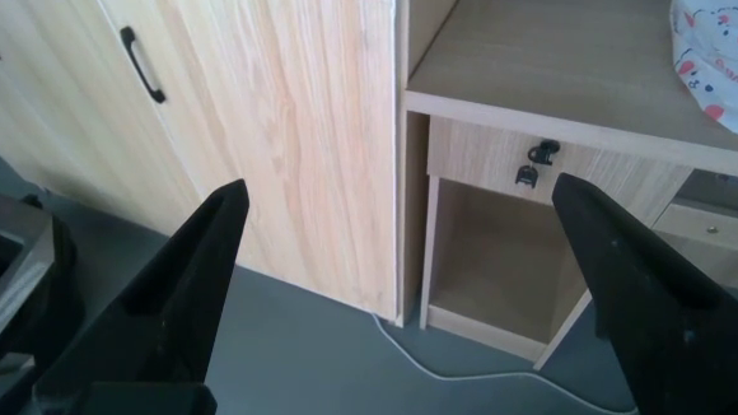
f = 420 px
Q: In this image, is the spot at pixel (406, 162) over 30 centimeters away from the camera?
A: Yes
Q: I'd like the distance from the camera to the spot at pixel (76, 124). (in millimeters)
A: Roughly 842 millimeters.
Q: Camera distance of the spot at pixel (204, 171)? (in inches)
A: The spot at pixel (204, 171) sits about 30.6 inches away.
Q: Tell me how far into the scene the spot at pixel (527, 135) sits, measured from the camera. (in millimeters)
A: Somewhere near 492 millimeters.
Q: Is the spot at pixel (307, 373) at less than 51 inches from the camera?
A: Yes
